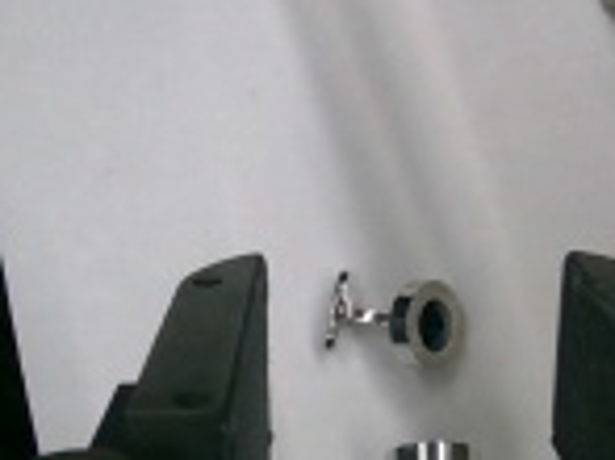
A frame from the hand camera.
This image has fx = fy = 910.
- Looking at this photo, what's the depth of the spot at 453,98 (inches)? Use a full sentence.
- The range from the camera to the spot at 453,98 is 8.3 in.
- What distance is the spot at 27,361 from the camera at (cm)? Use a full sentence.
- The camera sees the spot at 27,361 at a depth of 19.9 cm.
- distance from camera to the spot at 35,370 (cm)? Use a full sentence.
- The spot at 35,370 has a depth from the camera of 19.8 cm.
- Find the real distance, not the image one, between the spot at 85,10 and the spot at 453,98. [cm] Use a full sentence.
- A string stretched from the spot at 85,10 to the spot at 453,98 would measure 9.4 cm.
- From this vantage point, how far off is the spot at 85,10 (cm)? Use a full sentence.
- Looking through the camera, the spot at 85,10 is about 23.0 cm away.
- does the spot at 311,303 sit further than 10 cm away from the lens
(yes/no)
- Yes.
